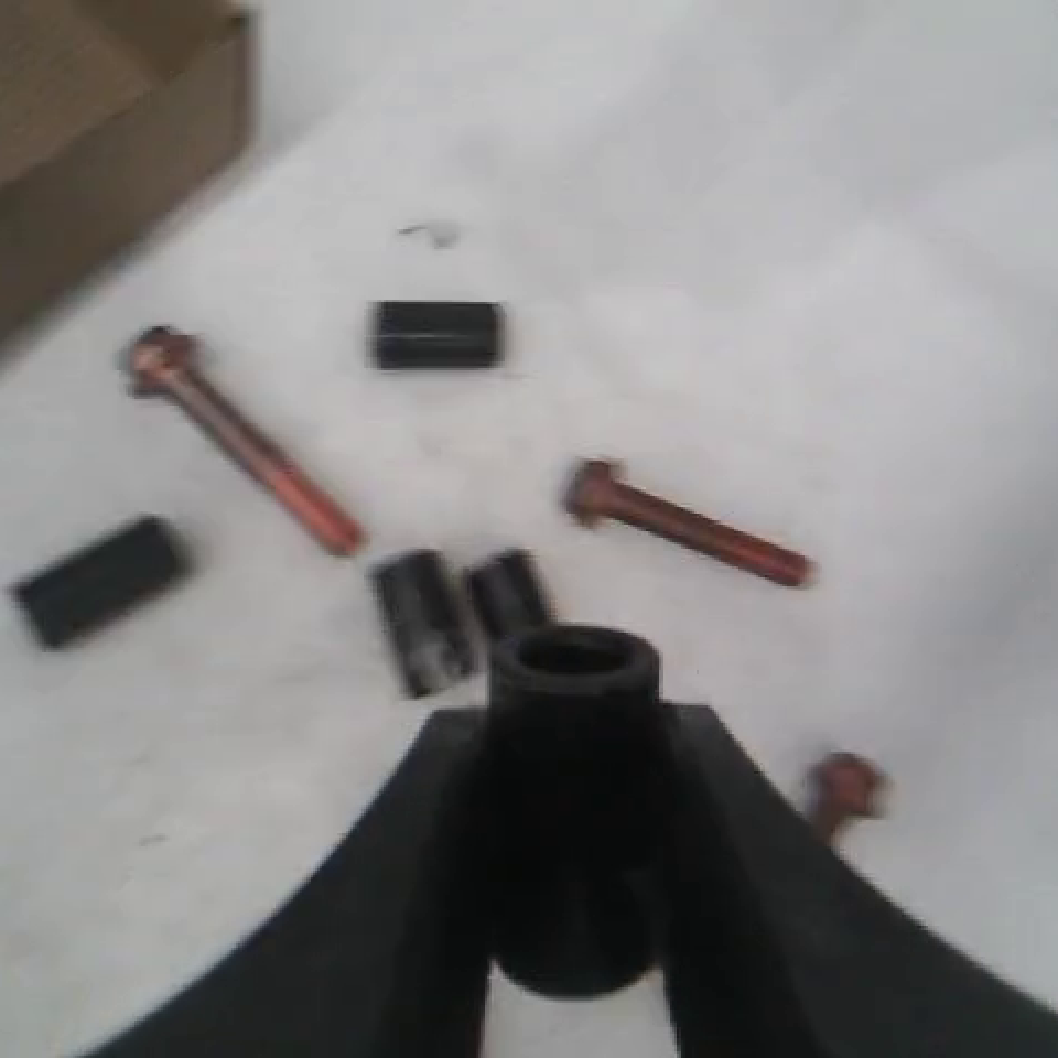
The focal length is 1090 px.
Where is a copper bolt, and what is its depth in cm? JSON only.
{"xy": [164, 369], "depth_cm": 30.3}
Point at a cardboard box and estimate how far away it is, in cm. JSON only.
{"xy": [25, 131], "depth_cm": 30.7}
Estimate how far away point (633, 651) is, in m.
0.11
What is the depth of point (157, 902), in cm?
25.1
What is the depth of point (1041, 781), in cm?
35.0
